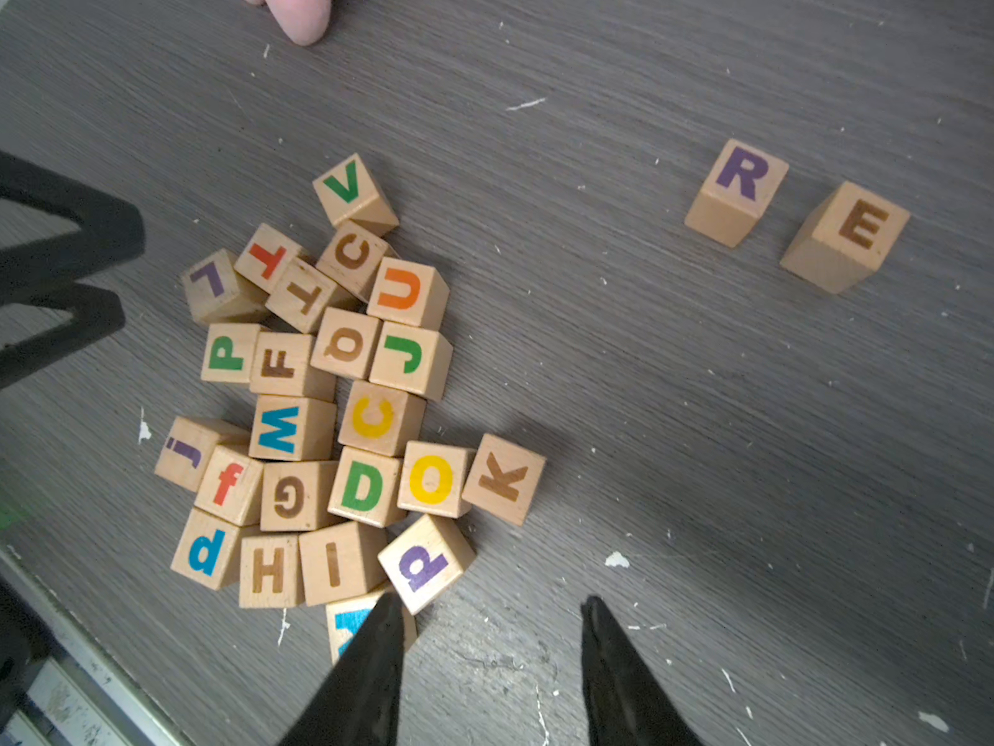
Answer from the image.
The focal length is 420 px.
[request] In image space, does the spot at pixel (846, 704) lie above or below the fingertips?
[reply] Below
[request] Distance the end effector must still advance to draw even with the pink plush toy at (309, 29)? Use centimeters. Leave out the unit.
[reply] 25.7
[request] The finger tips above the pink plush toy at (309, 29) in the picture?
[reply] No
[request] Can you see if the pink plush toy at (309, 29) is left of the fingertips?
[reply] Yes
